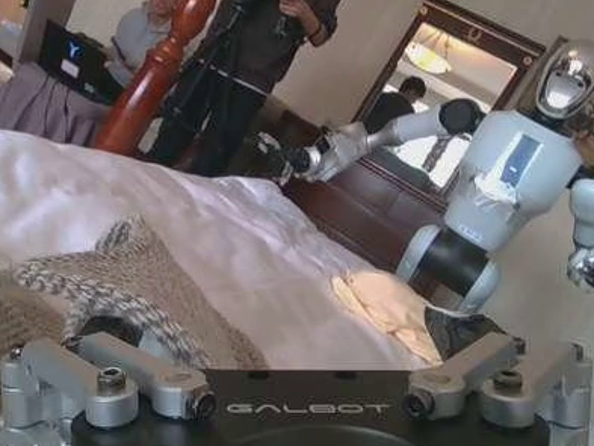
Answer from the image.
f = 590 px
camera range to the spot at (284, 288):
2.9 ft
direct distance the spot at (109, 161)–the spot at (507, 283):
9.4 ft
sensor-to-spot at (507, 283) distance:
11.0 ft
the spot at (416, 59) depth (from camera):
11.3 ft
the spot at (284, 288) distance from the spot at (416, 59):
9.4 ft
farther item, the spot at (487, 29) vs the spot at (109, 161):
the spot at (487, 29)
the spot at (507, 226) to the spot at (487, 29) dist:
6.7 ft
